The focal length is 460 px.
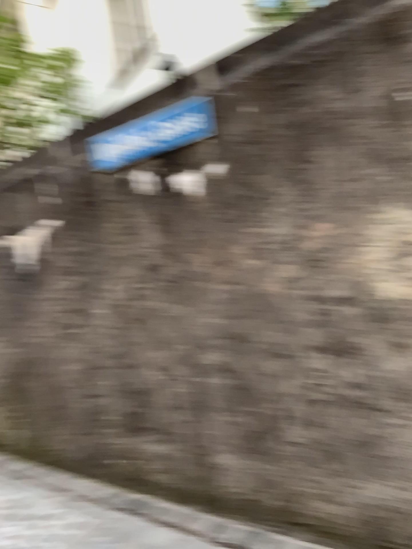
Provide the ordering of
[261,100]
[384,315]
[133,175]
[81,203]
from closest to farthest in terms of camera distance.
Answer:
[384,315], [261,100], [133,175], [81,203]

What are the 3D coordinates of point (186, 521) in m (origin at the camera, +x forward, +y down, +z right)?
(2.36, 1.27, -0.10)

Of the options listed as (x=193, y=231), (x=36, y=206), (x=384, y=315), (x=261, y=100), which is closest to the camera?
(x=384, y=315)

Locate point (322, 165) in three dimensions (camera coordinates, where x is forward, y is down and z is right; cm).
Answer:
(205, -48, 51)

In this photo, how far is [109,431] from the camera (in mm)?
2840

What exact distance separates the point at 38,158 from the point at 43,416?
1.81 metres

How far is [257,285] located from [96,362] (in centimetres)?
125

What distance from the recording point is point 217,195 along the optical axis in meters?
2.38

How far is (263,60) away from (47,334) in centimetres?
222

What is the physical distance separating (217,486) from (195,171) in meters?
1.66

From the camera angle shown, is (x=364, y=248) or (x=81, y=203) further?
(x=81, y=203)

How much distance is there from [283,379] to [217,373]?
38 centimetres

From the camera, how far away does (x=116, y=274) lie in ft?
9.20

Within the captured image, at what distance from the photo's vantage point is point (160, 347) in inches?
102

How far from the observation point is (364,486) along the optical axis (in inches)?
76.8

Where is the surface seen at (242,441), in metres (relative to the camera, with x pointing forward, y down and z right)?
(2.30, 0.84, 0.18)

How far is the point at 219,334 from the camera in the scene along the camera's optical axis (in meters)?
2.38

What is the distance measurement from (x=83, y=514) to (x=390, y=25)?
285cm

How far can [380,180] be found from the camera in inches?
75.2

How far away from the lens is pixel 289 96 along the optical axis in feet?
6.99

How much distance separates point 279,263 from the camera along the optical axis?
2.18 metres

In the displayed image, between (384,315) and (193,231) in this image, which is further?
(193,231)

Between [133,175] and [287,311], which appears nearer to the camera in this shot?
[287,311]
